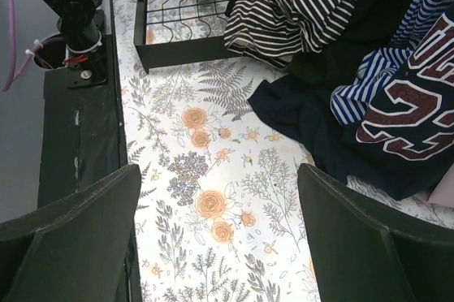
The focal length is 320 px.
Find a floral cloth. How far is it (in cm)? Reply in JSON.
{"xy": [223, 248], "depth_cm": 41.8}
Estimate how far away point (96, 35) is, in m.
0.579
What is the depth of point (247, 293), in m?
0.390
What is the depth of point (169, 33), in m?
0.601
